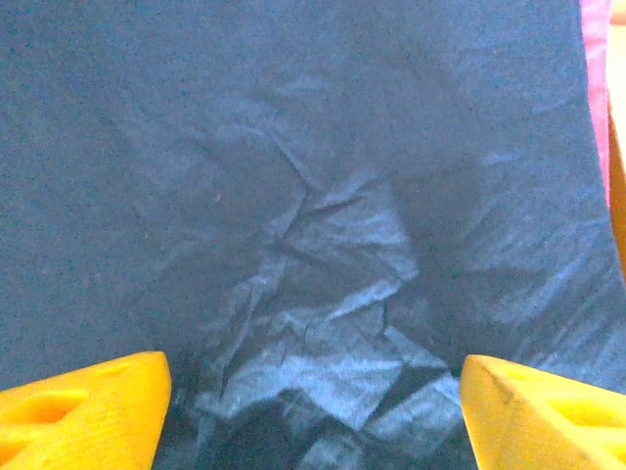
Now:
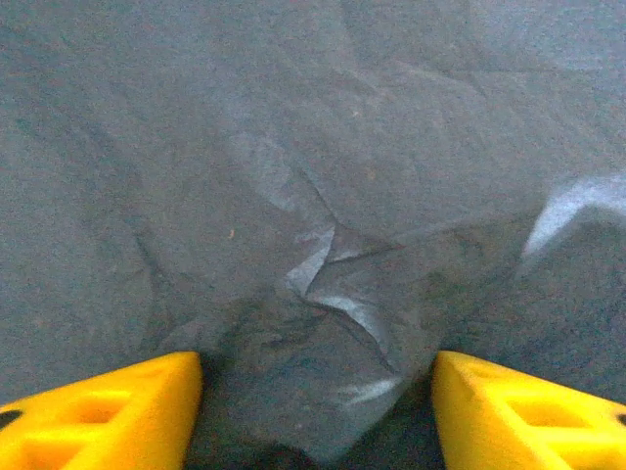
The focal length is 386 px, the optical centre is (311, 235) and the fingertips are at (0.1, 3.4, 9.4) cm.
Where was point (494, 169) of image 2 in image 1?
[421, 139]
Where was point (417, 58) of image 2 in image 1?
[364, 55]
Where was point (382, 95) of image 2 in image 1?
[338, 88]
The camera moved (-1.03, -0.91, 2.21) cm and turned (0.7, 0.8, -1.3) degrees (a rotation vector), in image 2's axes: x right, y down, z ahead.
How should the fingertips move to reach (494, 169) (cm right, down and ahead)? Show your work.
Match in image 1: (421, 139)
Lens distortion: small
With the camera's turn undone = (421, 139) rotated by (-0.7, -0.8, 1.3) degrees = (417, 147)
Disparity in x = 417 − 494 = -77 px
Pixels from centre = 417 − 311 = 106 px
Depth = (focal length × move right − pixels from centre × move ahead) / disparity = (386 × (-1.03) − 106 × 2.21) / (-77) = (-397.58 − 234.26) / (-77) = -631.84 / (-77) = 8.2 cm
Right of the camera = (x − centre x) × depth / focal length = (494 − 311) × 8.2 / 386 = 3.9 cm
Down from the camera = (y − centre y) × depth / focal length = (169 − 235) × 8.2 / 386 = -1.4 cm
From the fingertips = (right, down, depth) − fingertips = (3.9, -1.4, 8.2) − (0.1, 3.4, 9.4) = (3.8, -4.8, -1.2) cm
Would closing now pinch that exact spot? no
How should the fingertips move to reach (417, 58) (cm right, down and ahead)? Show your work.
Match in image 1: (364, 55)
Lens distortion: small
With the camera's turn undone = (364, 55) rotated by (-0.7, -0.8, 1.3) degrees = (362, 62)
Disparity in x = 362 − 417 = -55 px
Pixels from centre = 362 − 311 = 51 px
Depth = (focal length × move right − pixels from centre × move ahead) / disparity = (386 × (-1.03) − 51 × 2.21) / (-55) = (-397.58 − 112.71) / (-55) = -510.29 / (-55) = 9.3 cm
Right of the camera = (x − centre x) × depth / focal length = (417 − 311) × 9.3 / 386 = 2.6 cm
Down from the camera = (y − centre y) × depth / focal length = (58 − 235) × 9.3 / 386 = -4.3 cm
From the fingertips = (right, down, depth) − fingertips = (2.6, -4.3, 9.3) − (0.1, 3.4, 9.4) = (2.5, -7.7, -0.1) cm
Would closing now pinch that exact spot? no
